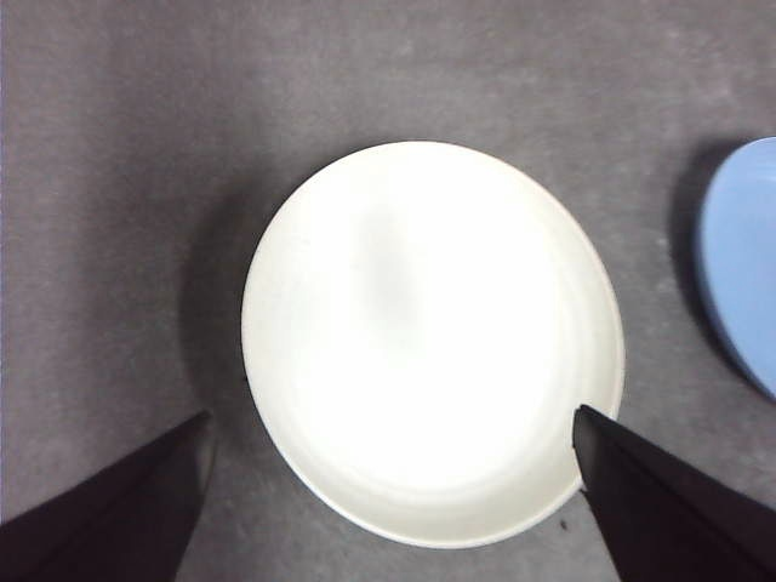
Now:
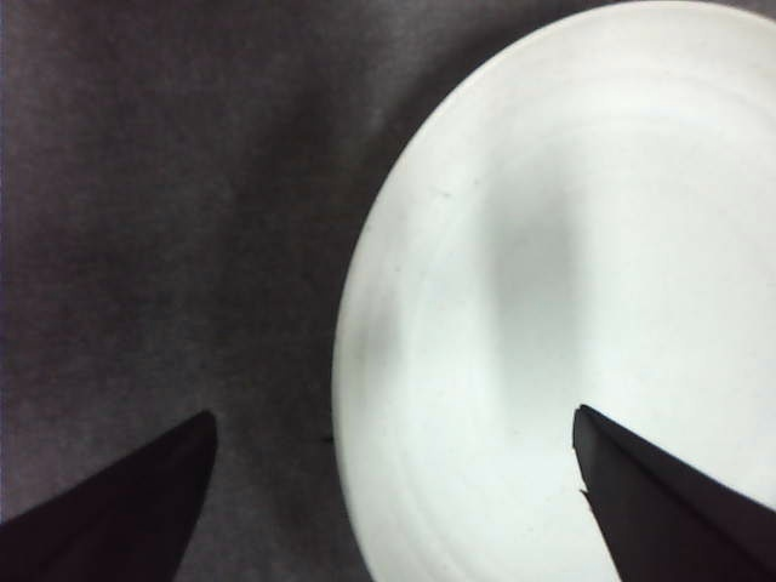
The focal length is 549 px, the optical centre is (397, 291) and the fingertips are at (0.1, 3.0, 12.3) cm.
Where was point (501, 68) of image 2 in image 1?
[336, 170]
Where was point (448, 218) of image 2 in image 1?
[308, 257]
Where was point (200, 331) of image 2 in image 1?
[172, 319]
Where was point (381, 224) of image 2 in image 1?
[265, 257]
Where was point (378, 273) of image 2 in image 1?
[265, 290]
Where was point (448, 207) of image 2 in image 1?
[308, 250]
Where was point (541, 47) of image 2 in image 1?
[363, 160]
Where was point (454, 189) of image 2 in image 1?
[311, 239]
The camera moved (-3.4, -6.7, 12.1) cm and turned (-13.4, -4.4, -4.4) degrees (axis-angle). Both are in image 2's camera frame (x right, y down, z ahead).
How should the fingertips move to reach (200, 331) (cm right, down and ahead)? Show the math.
In image 1: (172, 319)
Lens distortion: small
Corrected for the turn = (172, 319) rotated by (13.4, 4.4, 4.4) degrees = (220, 175)
Disparity in y = 175 - 331 = -156 px
Pixels from centre = 175 - 291 = -116 px
Depth = (focal length × move down - pixels from centre × move ahead) / disparity = (549 × (-6.7) - (-116) × 12.1) / (-156) = (-3678.3 - (-1403.6)) / (-156) = -2274.7 / (-156) = 14.6 cm
Right of the camera = (x - centre x) × depth / focal length = (200 - 397) × 14.6 / 549 = -5.2 cm
Down from the camera = (y - centre y) × depth / focal length = (331 - 291) × 14.6 / 549 = 1.1 cm
Offset = (right, down, depth) - fingertips = (-5.2, 1.1, 14.6) - (0.1, 3.0, 12.3) = (-5.3, -1.9, 2.3) cm
Between the fingers? no
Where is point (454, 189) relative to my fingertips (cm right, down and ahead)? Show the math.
In image 1: (311, 239)
Lens distortion: small
Corrected for the turn = (311, 239) rotated by (13.4, 4.4, 4.4) degrees = (360, 100)
Disparity in x = 360 - 454 = -94 px
Pixels from centre = 360 - 397 = -37 px
Depth = (focal length × move right - pixels from centre × move ahead) / disparity = (549 × (-3.4) - (-37) × 12.1) / (-94) = (-1866.6 - (-447.7)) / (-94) = -1418.9 / (-94) = 15.1 cm
Right of the camera = (x - centre x) × depth / focal length = (454 - 397) × 15.1 / 549 = 1.6 cm
Down from the camera = (y - centre y) × depth / focal length = (189 - 291) × 15.1 / 549 = -2.8 cm
Offset = (right, down, depth) - fingertips = (1.6, -2.8, 15.1) - (0.1, 3.0, 12.3) = (1.5, -5.8, 2.8) cm
Between the fingers? no
